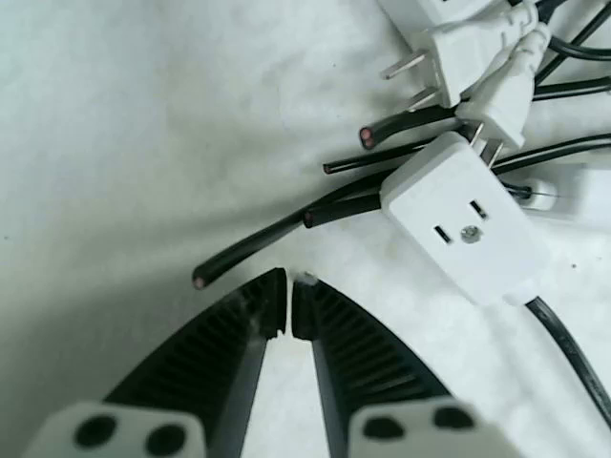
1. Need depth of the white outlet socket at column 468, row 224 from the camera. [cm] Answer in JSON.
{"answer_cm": 12.2}
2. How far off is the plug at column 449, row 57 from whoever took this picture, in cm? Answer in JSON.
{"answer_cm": 13.0}
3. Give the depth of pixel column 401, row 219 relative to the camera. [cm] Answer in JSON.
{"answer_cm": 12.2}
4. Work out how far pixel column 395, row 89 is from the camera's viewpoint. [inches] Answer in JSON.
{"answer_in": 5.8}
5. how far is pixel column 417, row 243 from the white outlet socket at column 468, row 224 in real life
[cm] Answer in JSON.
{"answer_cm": 1.5}
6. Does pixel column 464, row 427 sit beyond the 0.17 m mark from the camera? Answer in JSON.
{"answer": false}
